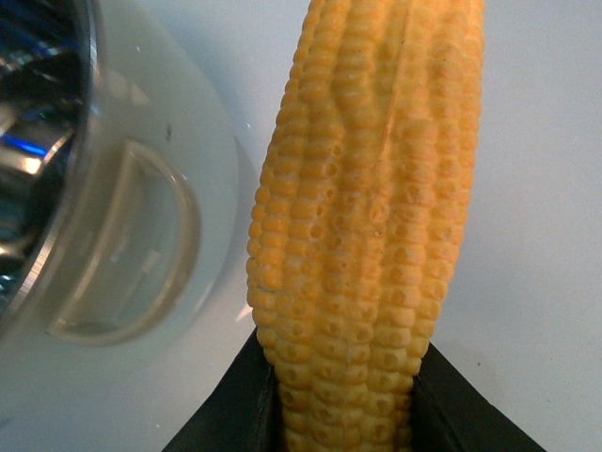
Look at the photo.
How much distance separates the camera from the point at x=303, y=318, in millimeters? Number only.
69

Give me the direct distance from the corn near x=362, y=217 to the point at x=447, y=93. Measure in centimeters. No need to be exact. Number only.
3

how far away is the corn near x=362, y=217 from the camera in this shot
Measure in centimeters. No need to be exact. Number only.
7

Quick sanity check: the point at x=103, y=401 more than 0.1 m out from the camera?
yes

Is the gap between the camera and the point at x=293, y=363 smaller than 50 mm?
no

